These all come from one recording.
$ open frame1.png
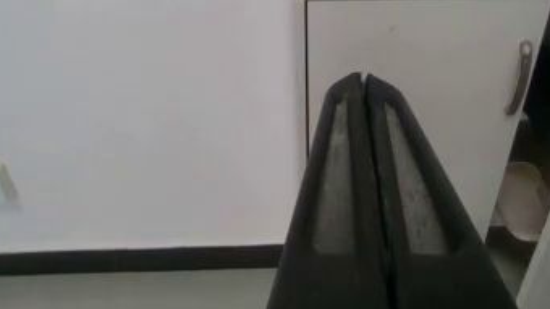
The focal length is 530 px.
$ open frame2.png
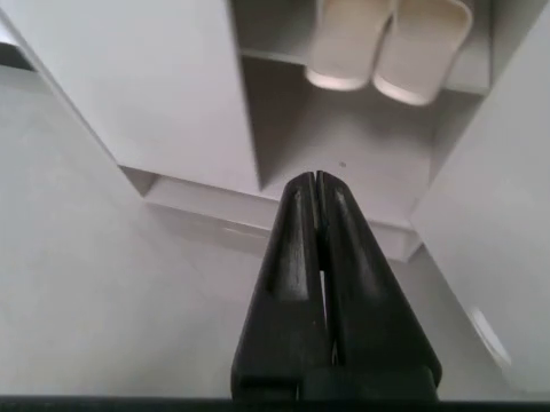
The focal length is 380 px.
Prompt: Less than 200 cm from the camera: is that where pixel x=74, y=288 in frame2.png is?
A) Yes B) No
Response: A

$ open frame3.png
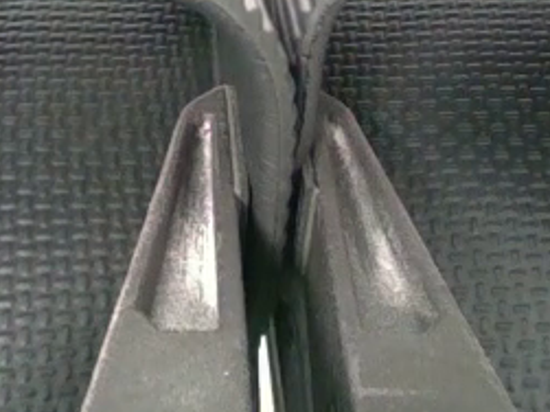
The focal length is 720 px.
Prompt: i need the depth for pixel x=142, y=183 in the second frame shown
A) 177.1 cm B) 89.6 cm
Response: B

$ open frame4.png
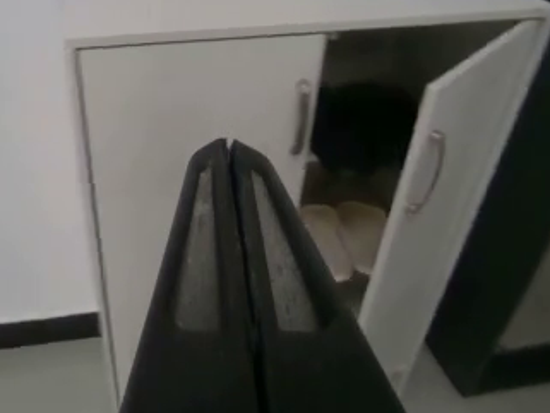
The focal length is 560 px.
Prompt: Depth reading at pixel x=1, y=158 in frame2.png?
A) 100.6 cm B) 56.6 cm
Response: A

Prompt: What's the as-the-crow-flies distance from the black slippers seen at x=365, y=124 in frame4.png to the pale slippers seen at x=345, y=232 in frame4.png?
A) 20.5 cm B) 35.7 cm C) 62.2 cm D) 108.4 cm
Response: A

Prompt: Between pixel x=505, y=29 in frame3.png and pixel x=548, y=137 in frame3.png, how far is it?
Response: 2.4 cm

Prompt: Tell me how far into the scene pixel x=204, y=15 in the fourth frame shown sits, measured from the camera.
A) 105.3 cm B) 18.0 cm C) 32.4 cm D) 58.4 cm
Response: D

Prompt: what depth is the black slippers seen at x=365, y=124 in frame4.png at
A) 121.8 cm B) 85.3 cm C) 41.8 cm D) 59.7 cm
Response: B

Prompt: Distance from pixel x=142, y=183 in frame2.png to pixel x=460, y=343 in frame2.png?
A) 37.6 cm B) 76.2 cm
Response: B

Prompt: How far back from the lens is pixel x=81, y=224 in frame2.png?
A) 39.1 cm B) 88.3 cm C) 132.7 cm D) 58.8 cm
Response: B

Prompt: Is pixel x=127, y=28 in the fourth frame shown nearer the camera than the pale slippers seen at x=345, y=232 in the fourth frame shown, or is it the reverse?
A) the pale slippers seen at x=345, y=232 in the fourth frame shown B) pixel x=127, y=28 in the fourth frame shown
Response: B

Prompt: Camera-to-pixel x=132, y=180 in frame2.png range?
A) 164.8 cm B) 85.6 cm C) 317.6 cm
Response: B

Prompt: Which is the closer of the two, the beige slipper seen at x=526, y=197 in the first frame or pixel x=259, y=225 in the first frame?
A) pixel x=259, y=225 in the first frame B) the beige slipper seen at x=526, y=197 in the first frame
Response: B

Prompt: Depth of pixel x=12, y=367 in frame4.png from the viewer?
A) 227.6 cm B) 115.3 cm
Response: B

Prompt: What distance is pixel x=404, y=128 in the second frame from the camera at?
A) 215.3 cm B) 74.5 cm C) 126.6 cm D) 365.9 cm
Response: B

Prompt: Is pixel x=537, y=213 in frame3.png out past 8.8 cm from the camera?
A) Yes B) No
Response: A

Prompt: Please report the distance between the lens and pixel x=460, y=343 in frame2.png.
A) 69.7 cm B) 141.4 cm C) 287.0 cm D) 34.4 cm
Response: A

